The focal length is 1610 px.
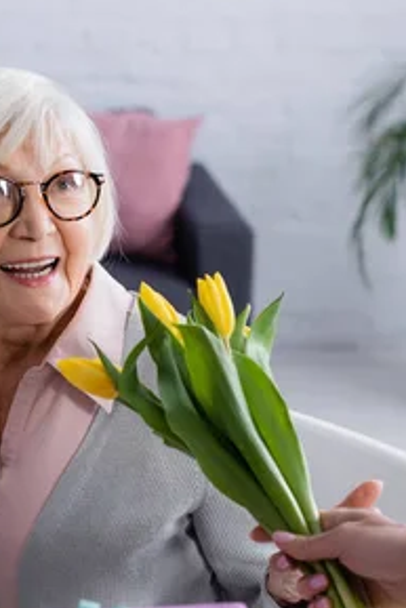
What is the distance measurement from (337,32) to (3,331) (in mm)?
3095

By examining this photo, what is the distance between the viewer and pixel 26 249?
180 centimetres

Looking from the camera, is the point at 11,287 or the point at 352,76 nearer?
the point at 11,287

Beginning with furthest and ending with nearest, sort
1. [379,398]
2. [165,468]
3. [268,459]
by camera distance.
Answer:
[379,398], [165,468], [268,459]

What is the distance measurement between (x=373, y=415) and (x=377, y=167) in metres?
0.69

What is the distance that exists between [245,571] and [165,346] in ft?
1.37

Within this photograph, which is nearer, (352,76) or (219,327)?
(219,327)

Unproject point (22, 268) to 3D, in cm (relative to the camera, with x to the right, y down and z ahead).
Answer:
(-20, -4, 180)

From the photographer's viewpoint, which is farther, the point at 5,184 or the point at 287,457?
the point at 5,184

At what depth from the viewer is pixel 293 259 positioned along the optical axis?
16.2ft

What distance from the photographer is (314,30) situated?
4751 millimetres

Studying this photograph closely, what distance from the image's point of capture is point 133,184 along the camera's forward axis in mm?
4287

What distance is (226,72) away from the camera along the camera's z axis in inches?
187

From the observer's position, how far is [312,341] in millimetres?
5006

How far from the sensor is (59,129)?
1806mm

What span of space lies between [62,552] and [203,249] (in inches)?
96.8

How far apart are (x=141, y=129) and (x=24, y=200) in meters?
2.61

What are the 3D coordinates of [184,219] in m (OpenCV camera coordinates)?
(-0.05, -0.22, 4.24)

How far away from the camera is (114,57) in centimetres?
472

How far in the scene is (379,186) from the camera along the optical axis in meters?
4.33

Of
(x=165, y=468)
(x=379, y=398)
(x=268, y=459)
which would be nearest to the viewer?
(x=268, y=459)

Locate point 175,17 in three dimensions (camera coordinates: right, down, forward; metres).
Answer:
(-0.08, -0.84, 4.71)

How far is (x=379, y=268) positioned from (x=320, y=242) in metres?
0.20
